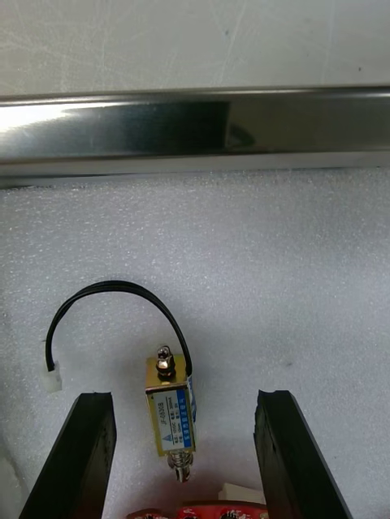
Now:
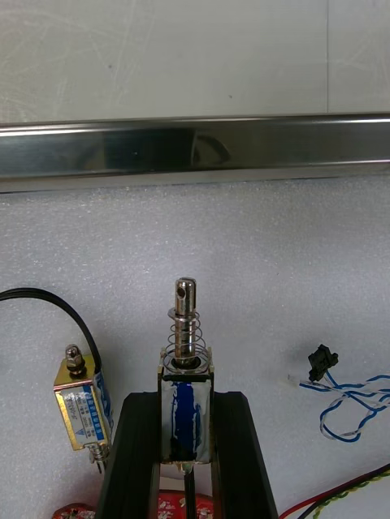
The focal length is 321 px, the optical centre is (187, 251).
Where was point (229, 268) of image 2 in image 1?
[338, 265]
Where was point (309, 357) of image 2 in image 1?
out of view
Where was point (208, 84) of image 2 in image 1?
[336, 53]
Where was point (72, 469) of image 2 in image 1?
[145, 472]
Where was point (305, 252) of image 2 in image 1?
out of view
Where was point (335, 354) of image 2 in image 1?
out of view
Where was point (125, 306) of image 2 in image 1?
[219, 304]
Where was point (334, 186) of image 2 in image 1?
out of view
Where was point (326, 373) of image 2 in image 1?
out of view
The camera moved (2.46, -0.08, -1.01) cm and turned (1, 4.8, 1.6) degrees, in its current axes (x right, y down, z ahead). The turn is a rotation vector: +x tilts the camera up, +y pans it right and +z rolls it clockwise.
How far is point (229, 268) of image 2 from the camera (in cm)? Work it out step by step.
Match in image 1: (338, 265)
Lens distortion: small
Without the rotation = (338, 265) rotated by (-1, -4.8, -1.6) degrees = (307, 266)
Parallax in x = 307 - 229 = 78 px
Pixels from centre = 307 - 187 = 120 px
Depth = (focal length * move right - pixels from centre * move ahead) / parallax = (321 * 2.46 - 120 * (-1.01)) / 78 = (789.66 - (-121.2)) / 78 = 910.86 / 78 = 11.7 cm
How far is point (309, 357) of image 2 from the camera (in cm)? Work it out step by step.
Match in image 1: out of view, so can't triangulate
Estimated depth ~ 12.8 cm
